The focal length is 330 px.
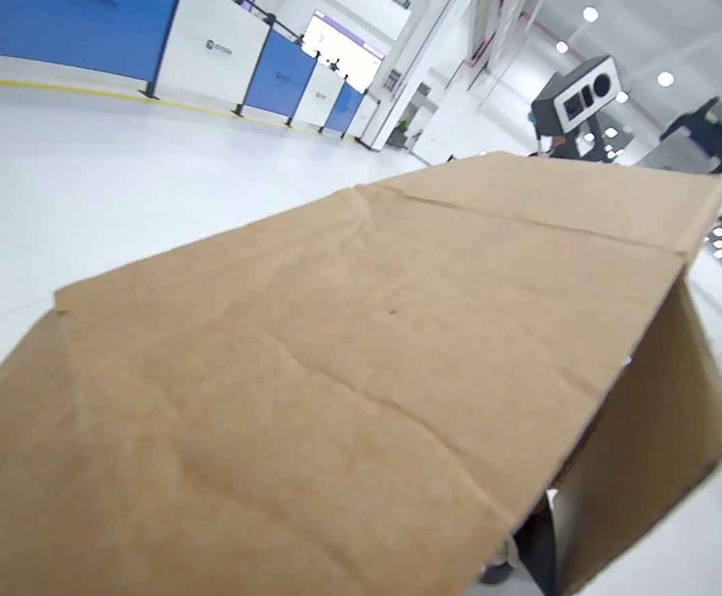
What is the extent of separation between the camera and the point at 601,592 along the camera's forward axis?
1429 millimetres

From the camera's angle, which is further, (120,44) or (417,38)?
(417,38)

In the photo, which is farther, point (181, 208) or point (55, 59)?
point (55, 59)

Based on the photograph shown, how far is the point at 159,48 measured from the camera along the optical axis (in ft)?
10.026

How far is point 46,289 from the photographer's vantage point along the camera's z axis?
45.02 inches

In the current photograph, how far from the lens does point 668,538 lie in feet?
6.985

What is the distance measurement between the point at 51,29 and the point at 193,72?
1.505m

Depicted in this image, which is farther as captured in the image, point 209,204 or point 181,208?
point 209,204

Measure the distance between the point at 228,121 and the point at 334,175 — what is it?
1.412 meters

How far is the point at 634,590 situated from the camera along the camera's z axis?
154.9 centimetres

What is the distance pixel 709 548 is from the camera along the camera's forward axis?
232.9cm

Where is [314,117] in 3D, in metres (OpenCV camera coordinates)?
(-0.784, -3.030, 5.747)

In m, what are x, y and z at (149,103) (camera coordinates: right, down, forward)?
(-1.984, -1.832, 3.147)

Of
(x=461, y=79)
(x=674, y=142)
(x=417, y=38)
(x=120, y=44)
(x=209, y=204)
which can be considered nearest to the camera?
(x=674, y=142)

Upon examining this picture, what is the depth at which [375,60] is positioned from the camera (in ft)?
21.463

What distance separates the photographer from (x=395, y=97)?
6678mm

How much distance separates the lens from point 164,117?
10.089 feet

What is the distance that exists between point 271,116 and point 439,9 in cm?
361.1

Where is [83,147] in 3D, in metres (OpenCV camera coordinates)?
(-1.681, -0.916, 1.991)

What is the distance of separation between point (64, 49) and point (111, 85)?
561 mm

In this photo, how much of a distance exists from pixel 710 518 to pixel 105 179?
592.8 cm

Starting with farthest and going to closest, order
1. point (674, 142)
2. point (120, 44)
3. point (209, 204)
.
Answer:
point (120, 44) → point (209, 204) → point (674, 142)

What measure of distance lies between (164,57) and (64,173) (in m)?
2.197
